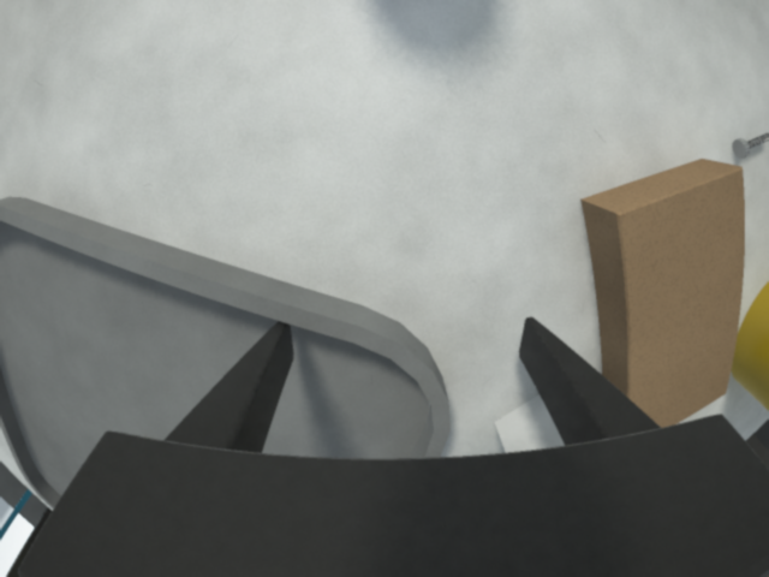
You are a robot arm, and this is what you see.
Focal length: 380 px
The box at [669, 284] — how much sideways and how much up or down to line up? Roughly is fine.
For a straight-on approach to the box at [669, 284], shift the end effector 10 cm right and 3 cm up.
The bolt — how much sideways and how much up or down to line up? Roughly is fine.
For a straight-on approach to the bolt, shift the end effector 16 cm right and 9 cm up.
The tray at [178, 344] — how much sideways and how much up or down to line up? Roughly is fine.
For a straight-on approach to the tray, shift the end effector 10 cm left and 1 cm down.
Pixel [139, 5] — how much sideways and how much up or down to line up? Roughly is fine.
For a straight-on approach to pixel [139, 5], shift the end effector 10 cm left and 13 cm up.
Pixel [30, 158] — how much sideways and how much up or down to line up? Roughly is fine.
For a straight-on approach to pixel [30, 158], shift the end effector 17 cm left and 8 cm up.
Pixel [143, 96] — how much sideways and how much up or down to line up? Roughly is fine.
For a straight-on approach to pixel [143, 96], shift the end effector 10 cm left and 9 cm up.
